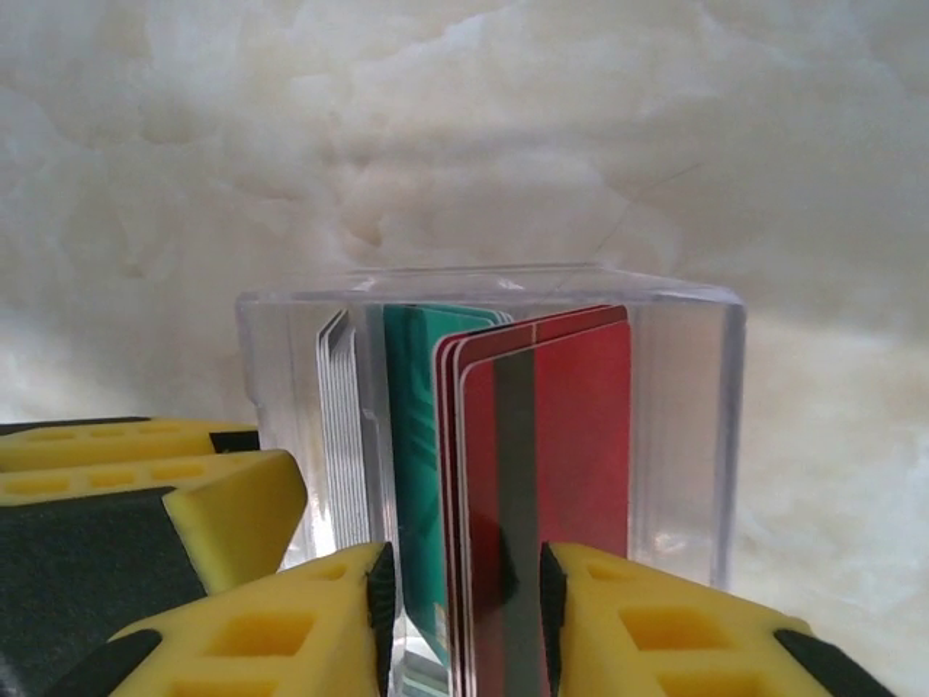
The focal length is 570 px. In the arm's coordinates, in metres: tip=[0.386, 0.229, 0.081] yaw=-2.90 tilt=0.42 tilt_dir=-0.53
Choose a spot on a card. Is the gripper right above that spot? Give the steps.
Card: pixel (543, 407)
Spot straight below the gripper: (468, 570)
Error right in the picture ≈ 0.009 m
Error up in the picture ≈ 0.025 m
Picture right, in the arm's axes = (cos(yaw), sin(yaw)) = (cos(-2.90), sin(-2.90)) = (-0.971, -0.239)
Picture up, in the arm's axes = (-sin(yaw), cos(yaw)) = (0.239, -0.971)
Move = error right * picture right + error up * picture up = 0.009 * (-0.971, -0.239) + 0.025 * (0.239, -0.971) = (-0.003, -0.026) m
New position = tip + move = (0.386, 0.229) + (-0.003, -0.026) = (0.383, 0.203) m
Length of the move = sqrt((-0.003)^2 + (-0.026)^2) = 0.026 m
Lined up (within 0.02 m)? 0.026 >= 0.02, so no
